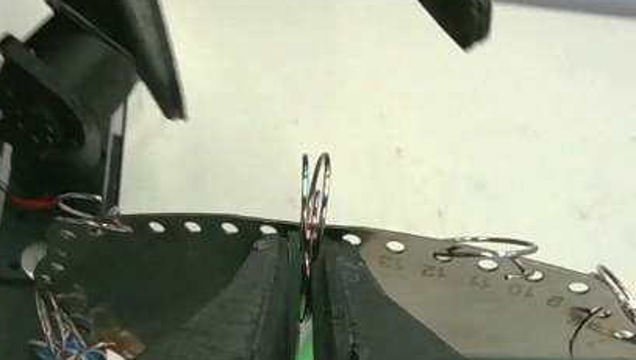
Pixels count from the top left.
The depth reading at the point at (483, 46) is 734 mm.
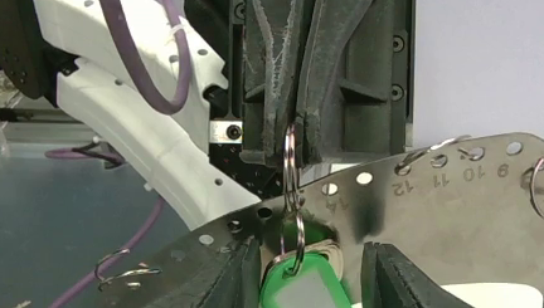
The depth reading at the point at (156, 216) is 675 mm.
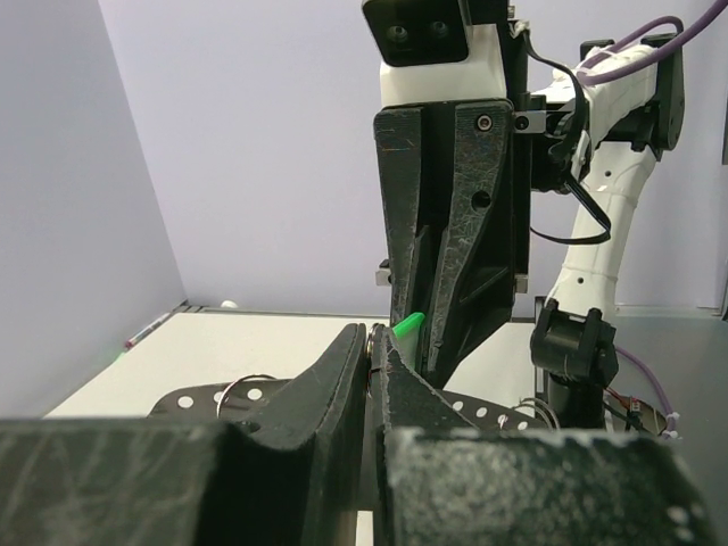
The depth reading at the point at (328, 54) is 802 mm.
